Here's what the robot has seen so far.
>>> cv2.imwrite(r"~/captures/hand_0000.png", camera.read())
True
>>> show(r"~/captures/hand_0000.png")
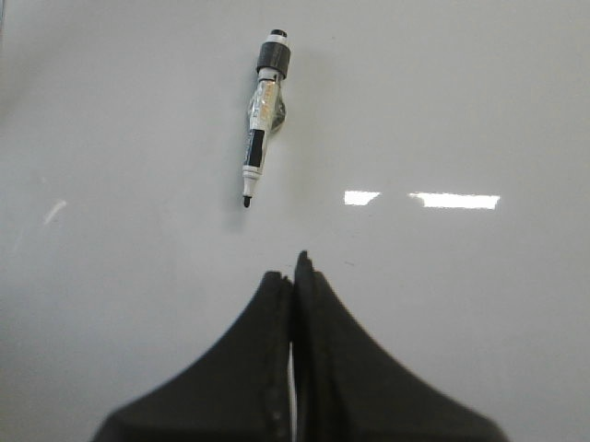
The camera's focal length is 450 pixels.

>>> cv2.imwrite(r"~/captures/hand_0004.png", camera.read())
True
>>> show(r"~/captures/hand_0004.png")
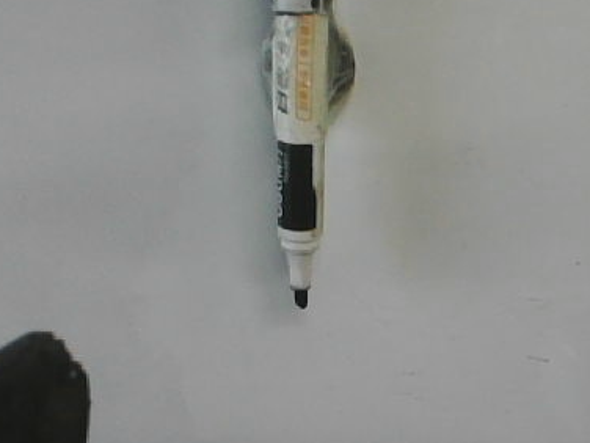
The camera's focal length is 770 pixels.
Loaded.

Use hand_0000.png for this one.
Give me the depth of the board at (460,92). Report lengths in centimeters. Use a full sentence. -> From the lens, the board at (460,92) is about 36.0 cm away.
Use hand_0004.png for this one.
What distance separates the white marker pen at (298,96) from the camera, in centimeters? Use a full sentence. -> Measured from the camera, the white marker pen at (298,96) is 23.7 cm away.
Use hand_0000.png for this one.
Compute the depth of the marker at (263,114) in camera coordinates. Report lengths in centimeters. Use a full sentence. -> The camera sees the marker at (263,114) at a depth of 34.2 cm.
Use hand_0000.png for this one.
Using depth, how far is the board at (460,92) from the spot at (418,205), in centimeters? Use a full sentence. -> The estimated distance from the spot at (418,205) to the board at (460,92) is 9.6 cm.
